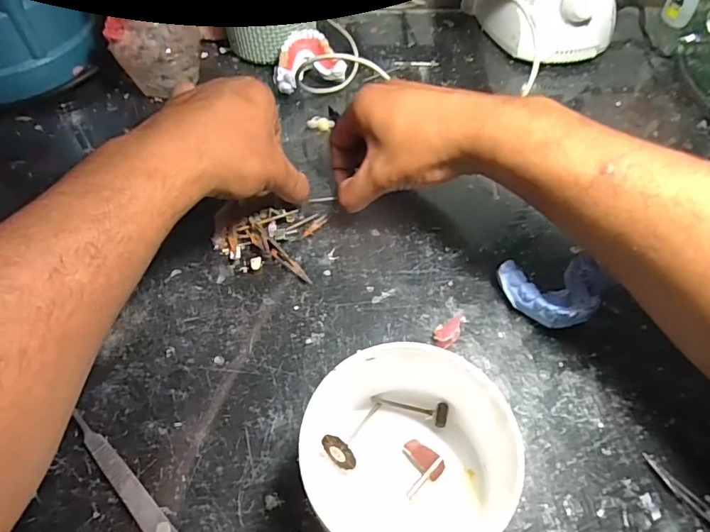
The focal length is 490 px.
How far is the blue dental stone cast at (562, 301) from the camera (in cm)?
30.3
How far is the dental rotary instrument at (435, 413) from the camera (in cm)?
26.7
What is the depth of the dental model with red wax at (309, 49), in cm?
45.1
